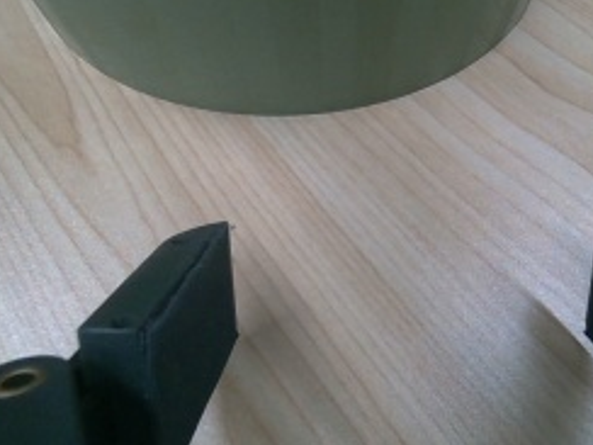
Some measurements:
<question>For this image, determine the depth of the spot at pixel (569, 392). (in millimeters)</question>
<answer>Estimated at 96 millimetres.</answer>
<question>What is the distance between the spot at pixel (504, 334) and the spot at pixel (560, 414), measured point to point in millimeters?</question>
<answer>Roughly 18 millimetres in a straight line.</answer>
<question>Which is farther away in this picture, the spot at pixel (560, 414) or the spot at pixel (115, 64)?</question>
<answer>I think the spot at pixel (115, 64).</answer>
